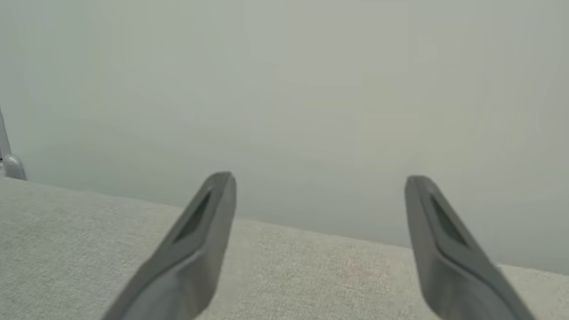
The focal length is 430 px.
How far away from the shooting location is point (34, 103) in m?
0.777

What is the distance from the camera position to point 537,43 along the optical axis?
48.7cm

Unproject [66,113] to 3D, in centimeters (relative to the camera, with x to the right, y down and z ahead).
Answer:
(-38.1, -8.1, 76.2)

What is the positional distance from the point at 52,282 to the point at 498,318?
0.367 metres

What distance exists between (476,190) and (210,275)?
1.863 ft

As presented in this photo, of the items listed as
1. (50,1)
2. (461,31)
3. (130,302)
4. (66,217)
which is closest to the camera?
(130,302)

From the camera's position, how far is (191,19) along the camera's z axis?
0.612 metres

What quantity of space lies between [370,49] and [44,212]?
42.1 cm

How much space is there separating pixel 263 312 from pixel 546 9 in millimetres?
450

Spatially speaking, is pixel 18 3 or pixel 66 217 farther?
pixel 18 3

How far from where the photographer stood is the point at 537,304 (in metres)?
0.362

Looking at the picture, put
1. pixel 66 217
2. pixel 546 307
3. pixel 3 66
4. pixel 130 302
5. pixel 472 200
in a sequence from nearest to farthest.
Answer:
pixel 130 302 → pixel 546 307 → pixel 66 217 → pixel 472 200 → pixel 3 66

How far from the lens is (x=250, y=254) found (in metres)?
0.406

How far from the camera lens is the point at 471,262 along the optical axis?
0.078 meters

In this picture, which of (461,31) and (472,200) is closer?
(461,31)

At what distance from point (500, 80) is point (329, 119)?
227mm

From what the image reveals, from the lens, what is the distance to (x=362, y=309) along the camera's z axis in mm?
341

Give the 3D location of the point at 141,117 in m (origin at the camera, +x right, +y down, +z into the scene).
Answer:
(-0.234, -0.071, 0.711)

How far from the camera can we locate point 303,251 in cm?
41.6

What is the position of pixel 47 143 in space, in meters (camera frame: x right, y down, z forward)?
(-0.440, -0.031, 0.810)

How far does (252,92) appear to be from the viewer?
2.063 feet

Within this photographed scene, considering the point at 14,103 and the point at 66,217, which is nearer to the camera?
the point at 66,217

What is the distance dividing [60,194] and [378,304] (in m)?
0.387
